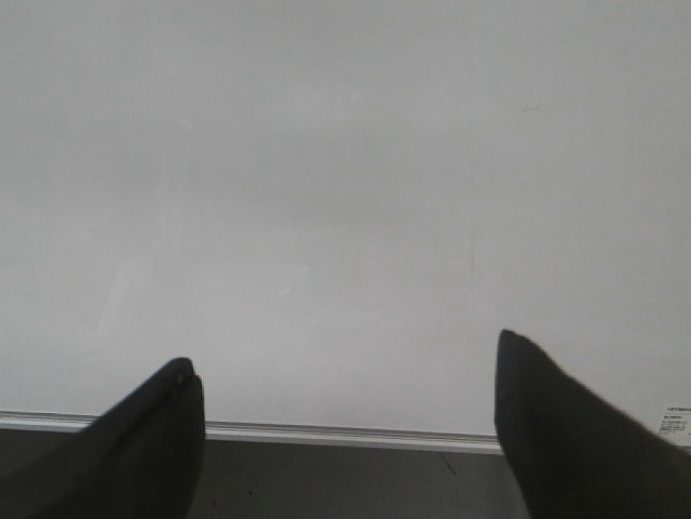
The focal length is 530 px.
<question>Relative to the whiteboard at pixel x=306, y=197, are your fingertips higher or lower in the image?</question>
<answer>Lower.</answer>
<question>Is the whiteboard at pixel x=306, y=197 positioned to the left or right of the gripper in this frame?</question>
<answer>Left.</answer>
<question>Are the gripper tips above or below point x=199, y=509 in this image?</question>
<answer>Above.</answer>
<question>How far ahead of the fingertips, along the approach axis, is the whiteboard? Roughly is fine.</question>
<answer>About 217 millimetres.</answer>
